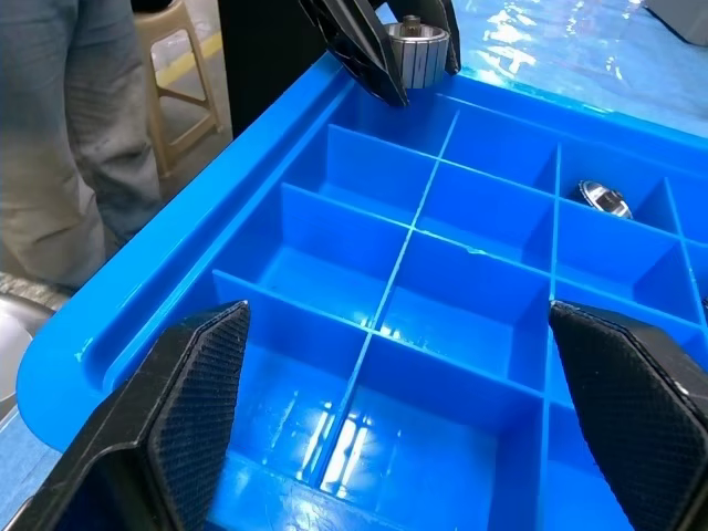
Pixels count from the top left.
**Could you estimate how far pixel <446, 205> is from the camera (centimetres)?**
20.0

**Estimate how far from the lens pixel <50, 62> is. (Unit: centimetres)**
56.9

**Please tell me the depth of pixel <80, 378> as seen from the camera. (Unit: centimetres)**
9.7

